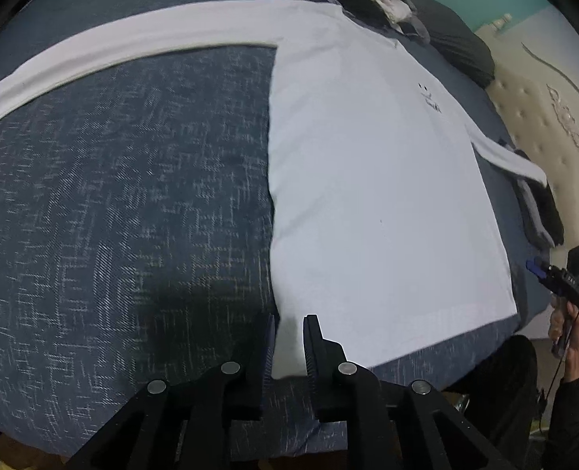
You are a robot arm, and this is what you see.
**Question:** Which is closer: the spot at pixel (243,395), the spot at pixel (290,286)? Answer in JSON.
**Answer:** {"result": "spot at pixel (243,395)"}

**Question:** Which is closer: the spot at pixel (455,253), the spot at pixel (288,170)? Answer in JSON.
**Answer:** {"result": "spot at pixel (288,170)"}

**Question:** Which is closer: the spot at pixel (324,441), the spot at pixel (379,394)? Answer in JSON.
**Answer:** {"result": "spot at pixel (379,394)"}

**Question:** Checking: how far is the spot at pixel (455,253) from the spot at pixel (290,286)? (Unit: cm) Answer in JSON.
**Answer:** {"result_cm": 24.5}

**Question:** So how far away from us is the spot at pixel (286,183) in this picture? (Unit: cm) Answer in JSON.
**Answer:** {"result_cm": 19.2}

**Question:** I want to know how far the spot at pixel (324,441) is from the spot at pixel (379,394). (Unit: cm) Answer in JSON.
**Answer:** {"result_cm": 13.7}

